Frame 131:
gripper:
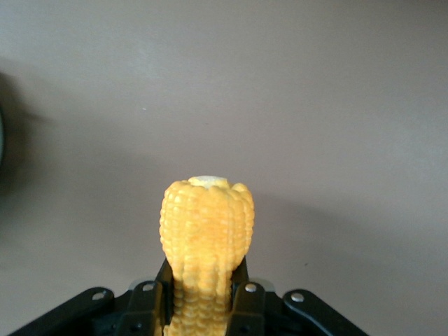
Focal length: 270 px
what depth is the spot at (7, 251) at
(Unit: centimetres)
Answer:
38.0 cm.
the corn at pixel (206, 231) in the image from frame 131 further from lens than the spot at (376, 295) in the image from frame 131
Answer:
No.
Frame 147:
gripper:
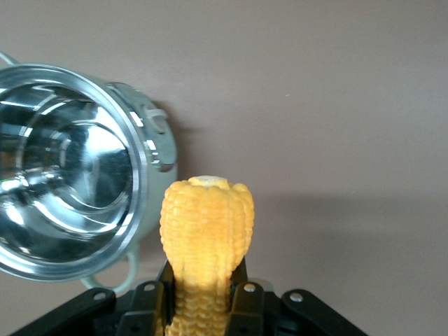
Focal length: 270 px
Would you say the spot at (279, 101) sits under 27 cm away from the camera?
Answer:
No.
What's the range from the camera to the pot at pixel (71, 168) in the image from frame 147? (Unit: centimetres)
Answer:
39.2 cm.
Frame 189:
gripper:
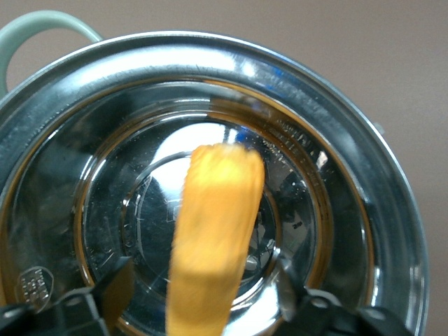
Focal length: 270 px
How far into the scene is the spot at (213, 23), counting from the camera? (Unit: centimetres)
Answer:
25.8 cm.
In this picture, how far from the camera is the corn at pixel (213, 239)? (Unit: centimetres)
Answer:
15.9 cm.
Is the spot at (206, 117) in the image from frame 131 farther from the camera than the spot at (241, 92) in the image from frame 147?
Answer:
No.
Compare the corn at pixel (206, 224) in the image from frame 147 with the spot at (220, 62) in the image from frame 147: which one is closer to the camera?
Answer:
The corn at pixel (206, 224) in the image from frame 147.
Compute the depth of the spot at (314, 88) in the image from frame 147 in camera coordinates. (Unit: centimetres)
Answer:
38.9 cm.
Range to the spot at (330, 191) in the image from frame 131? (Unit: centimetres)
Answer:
32.0 cm.
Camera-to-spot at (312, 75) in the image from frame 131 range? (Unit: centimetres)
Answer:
30.6 cm.
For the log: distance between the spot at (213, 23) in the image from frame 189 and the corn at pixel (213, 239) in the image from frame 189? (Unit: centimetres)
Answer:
20.6 cm.
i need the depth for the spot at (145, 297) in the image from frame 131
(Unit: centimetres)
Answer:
11.1 cm.
